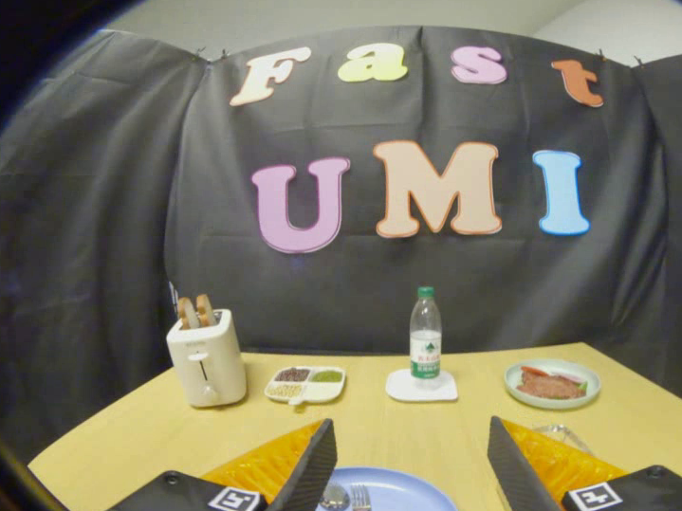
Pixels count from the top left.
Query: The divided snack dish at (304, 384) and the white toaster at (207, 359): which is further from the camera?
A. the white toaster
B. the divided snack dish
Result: B. the divided snack dish
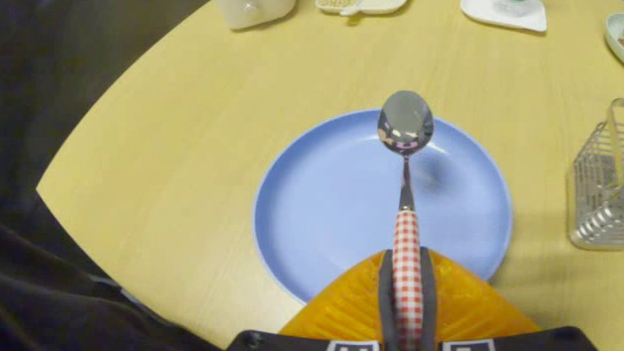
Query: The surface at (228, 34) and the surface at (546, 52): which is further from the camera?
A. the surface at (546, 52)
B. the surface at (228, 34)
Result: B. the surface at (228, 34)
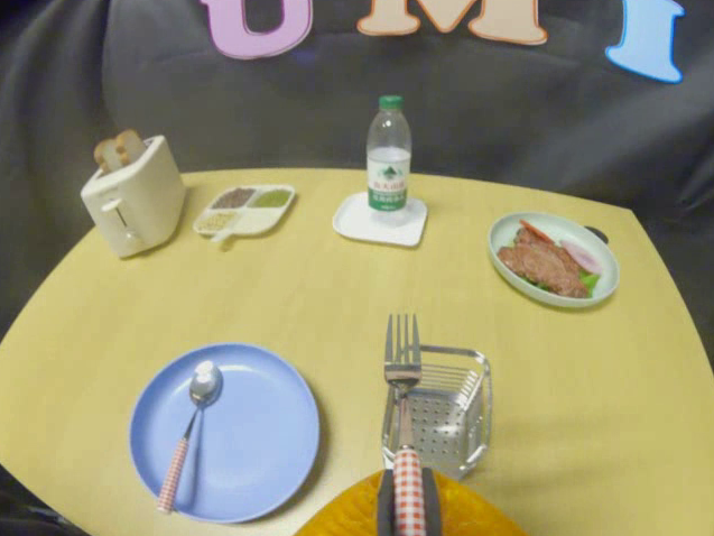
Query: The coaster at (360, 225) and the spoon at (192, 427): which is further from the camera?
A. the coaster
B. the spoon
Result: A. the coaster
